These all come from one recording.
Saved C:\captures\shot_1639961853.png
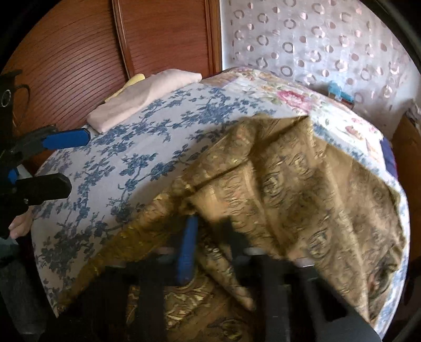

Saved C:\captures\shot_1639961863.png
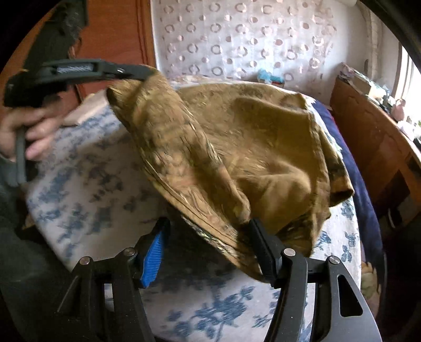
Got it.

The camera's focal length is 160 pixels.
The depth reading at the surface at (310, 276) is 6 cm.
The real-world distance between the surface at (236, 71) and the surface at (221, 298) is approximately 218 cm.
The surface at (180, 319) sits 12 cm from the camera.
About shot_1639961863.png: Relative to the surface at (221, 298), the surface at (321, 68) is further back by 114 cm.
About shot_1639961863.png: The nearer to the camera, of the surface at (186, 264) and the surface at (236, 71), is the surface at (186, 264).
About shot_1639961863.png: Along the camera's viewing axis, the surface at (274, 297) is 13 cm out.
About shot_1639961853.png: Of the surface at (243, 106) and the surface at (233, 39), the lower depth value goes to the surface at (243, 106).
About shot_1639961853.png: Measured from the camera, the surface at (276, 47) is 126 cm away.
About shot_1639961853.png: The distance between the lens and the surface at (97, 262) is 8 cm.
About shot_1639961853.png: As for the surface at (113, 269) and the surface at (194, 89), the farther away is the surface at (194, 89).
